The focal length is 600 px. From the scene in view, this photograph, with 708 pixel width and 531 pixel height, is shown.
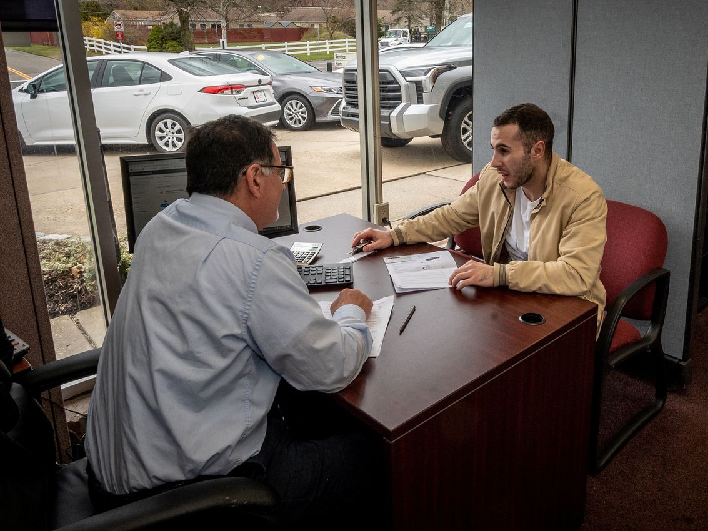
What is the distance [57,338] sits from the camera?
2814 mm

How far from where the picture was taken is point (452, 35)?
3823 millimetres

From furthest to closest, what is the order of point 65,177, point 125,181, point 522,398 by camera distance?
point 65,177 → point 125,181 → point 522,398

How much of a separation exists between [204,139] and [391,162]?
8.92 feet

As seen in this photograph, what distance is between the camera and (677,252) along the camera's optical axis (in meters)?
2.45

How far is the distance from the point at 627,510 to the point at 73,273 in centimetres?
242

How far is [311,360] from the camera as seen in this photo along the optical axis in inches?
49.0

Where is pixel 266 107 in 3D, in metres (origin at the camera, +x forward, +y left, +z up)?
(3.40, 0.49, 0.90)

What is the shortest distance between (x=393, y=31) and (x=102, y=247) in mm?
2152

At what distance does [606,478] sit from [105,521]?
172 centimetres

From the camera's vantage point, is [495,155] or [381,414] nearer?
[381,414]

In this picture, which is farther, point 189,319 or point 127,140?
point 127,140

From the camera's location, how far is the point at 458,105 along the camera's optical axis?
13.0 feet

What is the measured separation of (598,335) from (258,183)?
123 cm

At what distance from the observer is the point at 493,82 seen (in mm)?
2994

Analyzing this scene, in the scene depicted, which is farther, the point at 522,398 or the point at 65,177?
the point at 65,177

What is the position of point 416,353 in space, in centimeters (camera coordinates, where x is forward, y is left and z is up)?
(147, -15, -22)

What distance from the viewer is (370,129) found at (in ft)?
11.8

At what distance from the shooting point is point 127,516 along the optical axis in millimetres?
1043

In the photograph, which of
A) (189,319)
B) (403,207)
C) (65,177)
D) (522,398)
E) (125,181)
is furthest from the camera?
(403,207)

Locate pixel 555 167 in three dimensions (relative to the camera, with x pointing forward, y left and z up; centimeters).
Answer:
(204, -68, 33)

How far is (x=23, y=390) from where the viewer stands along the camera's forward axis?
140cm

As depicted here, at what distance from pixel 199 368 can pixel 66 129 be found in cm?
172
